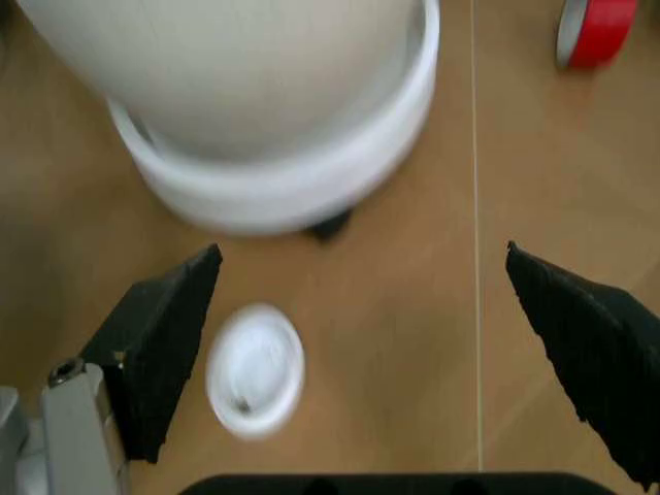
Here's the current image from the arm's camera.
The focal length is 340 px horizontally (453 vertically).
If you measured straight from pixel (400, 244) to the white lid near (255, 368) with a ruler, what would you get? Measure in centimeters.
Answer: My estimate is 19.0 centimetres.
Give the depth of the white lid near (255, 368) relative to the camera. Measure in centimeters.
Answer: Estimated at 33.3 centimetres.
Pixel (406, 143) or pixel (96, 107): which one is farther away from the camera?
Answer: The more distant is pixel (96, 107).
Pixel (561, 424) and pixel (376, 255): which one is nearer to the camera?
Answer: The nearer one is pixel (561, 424).
